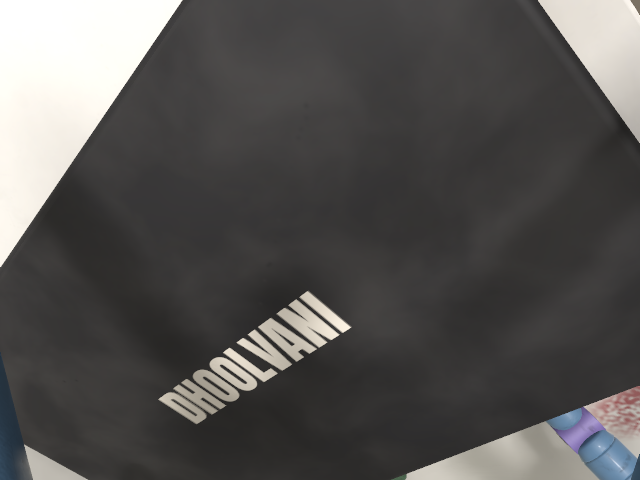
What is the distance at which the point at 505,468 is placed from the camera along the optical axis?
40.4 cm

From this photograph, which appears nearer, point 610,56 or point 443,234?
point 443,234

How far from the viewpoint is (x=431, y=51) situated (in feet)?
0.379

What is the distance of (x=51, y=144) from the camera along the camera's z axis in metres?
0.286

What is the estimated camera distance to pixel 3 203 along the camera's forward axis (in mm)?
318

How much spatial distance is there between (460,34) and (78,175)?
125 millimetres

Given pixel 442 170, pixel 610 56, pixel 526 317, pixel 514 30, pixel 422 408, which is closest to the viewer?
pixel 514 30

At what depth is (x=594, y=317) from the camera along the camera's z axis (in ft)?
0.504

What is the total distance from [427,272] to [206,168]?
8.0cm

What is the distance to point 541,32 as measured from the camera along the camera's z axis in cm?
10.9

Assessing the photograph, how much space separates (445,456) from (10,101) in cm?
31.2

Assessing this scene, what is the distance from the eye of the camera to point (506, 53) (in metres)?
0.113

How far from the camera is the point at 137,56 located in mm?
248

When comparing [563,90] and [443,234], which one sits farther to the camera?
[443,234]

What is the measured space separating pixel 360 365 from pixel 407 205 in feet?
0.248

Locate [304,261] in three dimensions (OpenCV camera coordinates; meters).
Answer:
(-0.005, 0.008, 0.158)

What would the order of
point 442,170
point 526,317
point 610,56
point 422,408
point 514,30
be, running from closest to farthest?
point 514,30
point 442,170
point 526,317
point 422,408
point 610,56

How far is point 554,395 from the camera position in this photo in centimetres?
17.7

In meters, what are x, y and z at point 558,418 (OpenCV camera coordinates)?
(0.136, 0.102, 0.258)

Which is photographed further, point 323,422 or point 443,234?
point 323,422

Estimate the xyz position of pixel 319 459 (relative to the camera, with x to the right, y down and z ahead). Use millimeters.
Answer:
(0, 109, 225)

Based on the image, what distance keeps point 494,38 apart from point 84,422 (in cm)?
25.4

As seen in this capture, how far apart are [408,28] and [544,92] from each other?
0.039m
